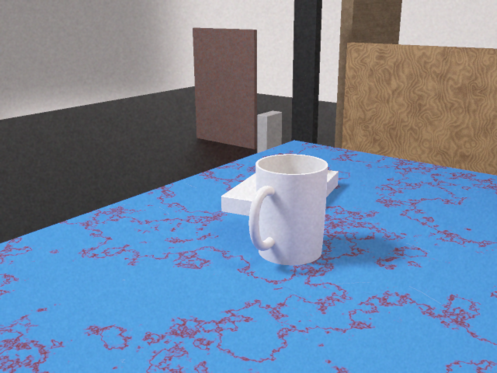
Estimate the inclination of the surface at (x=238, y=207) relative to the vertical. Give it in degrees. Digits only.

0

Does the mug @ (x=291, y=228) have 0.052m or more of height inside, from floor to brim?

Yes.

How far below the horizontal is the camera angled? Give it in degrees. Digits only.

19

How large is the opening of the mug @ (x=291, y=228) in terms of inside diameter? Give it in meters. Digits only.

0.071

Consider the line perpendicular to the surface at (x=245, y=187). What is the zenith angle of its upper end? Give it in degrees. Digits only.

0

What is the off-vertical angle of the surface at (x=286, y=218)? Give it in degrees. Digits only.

1

